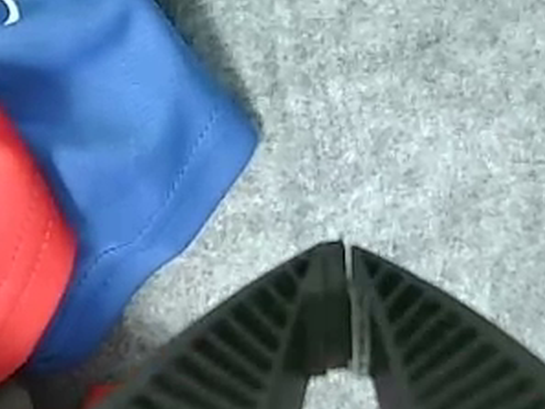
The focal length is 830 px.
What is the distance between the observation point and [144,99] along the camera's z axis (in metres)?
0.21

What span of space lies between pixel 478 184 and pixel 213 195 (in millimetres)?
73

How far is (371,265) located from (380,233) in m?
0.11

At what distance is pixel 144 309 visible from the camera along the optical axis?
0.856ft

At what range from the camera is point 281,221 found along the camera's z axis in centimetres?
24.2

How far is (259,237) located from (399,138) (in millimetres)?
51

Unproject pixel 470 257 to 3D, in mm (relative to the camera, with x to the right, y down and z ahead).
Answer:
(57, 16, 235)

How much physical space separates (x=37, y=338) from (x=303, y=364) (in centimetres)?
13.1

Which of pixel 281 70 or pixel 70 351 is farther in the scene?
pixel 70 351

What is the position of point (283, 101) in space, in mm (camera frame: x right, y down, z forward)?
(3, -28, 230)

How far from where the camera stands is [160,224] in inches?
9.16

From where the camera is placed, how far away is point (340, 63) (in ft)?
0.73

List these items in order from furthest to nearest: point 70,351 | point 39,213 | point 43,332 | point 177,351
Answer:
point 70,351 → point 43,332 → point 39,213 → point 177,351

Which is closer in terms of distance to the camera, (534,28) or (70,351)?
(534,28)

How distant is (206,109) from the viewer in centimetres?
21.9

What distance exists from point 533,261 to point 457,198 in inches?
1.12

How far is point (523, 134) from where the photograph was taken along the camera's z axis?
0.22 m

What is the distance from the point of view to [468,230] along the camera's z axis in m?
0.23

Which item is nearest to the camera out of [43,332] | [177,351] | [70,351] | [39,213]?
[177,351]

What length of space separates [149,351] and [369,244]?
77 mm

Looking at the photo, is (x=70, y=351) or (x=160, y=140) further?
(x=70, y=351)

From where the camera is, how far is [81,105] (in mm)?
210

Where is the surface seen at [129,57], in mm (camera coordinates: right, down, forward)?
(-35, -37, 211)
